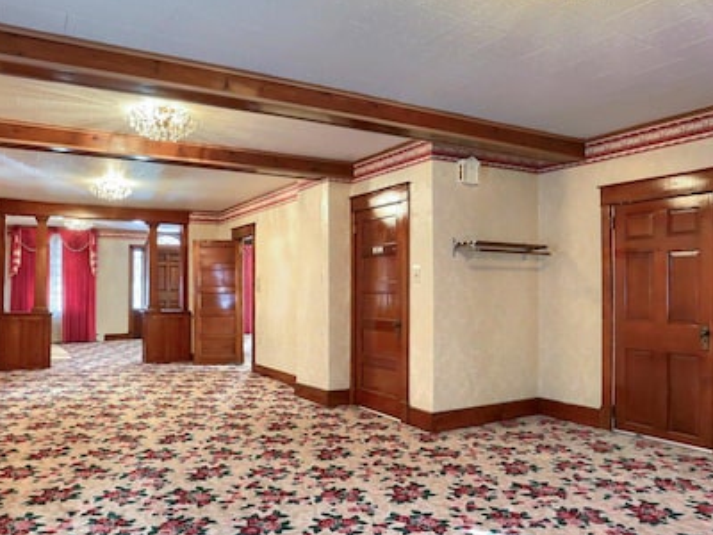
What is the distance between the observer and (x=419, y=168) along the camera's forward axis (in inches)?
210

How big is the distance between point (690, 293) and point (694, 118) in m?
1.38

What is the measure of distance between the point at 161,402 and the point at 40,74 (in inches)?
151

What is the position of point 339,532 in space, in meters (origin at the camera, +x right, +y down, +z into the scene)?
(-0.09, 1.39, 2.88)

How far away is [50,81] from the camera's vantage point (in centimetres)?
331

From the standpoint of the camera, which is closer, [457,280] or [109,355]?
[457,280]

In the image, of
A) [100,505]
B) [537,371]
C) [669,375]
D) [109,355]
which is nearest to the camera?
[100,505]

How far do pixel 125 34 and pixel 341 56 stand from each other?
1222 mm

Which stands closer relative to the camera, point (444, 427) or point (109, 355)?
point (444, 427)

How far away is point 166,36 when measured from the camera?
3.05 meters

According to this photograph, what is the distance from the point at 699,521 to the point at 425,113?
126 inches

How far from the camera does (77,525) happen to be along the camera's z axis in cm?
287

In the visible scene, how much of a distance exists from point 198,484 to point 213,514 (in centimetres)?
51

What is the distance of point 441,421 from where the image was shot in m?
5.08

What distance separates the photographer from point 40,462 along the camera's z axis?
3.85 meters

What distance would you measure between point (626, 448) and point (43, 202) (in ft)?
27.4

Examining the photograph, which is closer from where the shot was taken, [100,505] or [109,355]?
[100,505]

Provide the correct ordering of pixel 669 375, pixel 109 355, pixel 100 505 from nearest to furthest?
pixel 100 505, pixel 669 375, pixel 109 355

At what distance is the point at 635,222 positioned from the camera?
16.7ft

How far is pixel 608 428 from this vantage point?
16.9 ft

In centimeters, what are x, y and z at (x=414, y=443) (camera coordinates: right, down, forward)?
(47, 147, 464)

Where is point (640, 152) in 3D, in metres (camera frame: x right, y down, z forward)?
(2.44, -0.98, 5.04)

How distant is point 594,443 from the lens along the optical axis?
4733 millimetres
